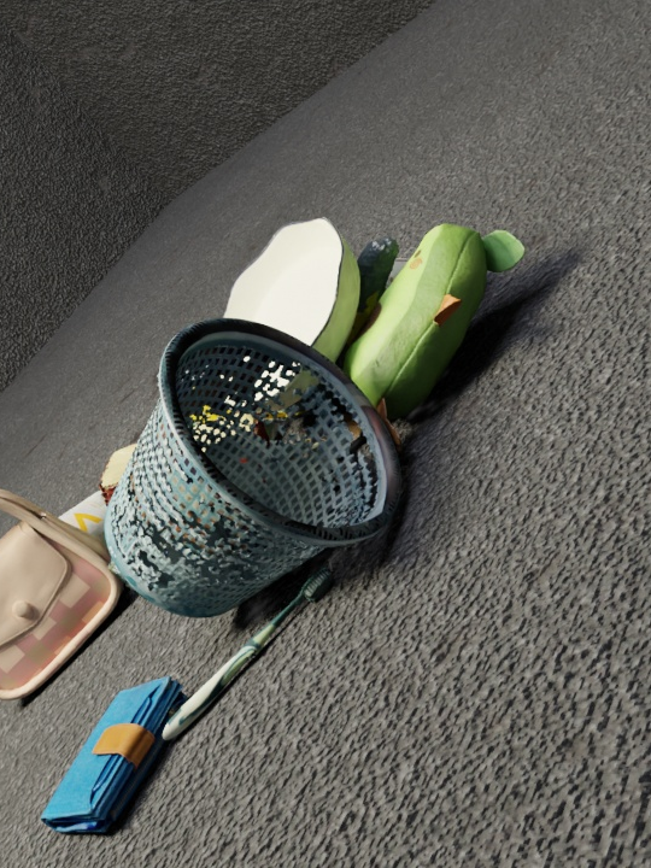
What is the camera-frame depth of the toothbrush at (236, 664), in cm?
89.4
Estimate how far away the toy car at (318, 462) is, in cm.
104.5
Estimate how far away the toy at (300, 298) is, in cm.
117.5
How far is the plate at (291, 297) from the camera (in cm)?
108.2
